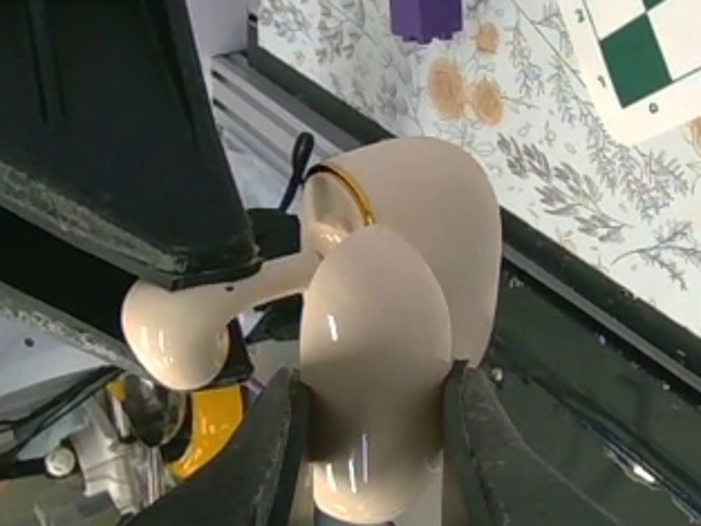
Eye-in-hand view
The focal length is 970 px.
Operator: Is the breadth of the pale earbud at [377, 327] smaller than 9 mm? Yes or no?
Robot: no
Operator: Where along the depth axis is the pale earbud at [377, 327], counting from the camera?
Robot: 13 cm
